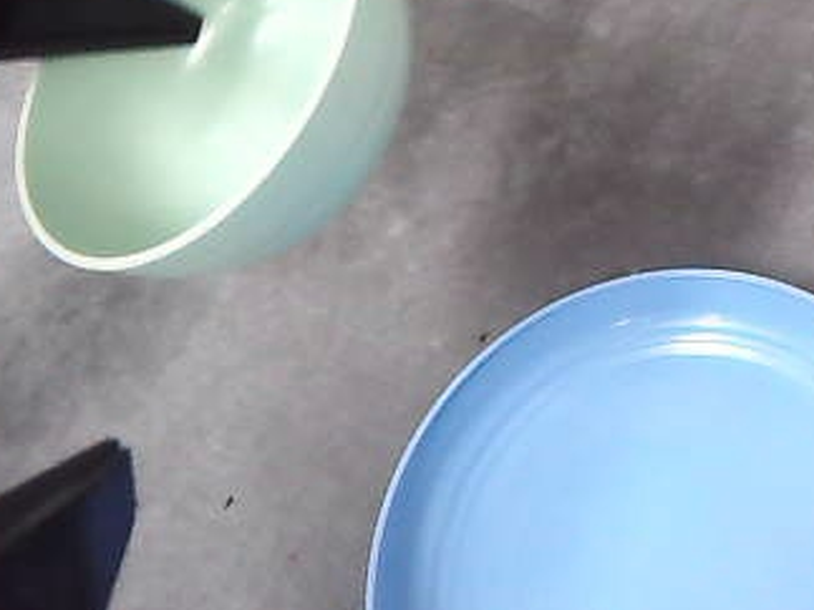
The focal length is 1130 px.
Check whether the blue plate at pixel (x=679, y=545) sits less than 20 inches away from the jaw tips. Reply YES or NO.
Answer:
YES
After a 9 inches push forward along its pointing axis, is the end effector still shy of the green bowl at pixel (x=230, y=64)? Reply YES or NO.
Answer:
YES
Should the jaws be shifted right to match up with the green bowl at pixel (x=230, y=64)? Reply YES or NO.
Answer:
NO
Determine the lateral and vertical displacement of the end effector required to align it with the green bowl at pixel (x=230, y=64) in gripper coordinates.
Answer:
4.5 inches left; 1.2 inches down
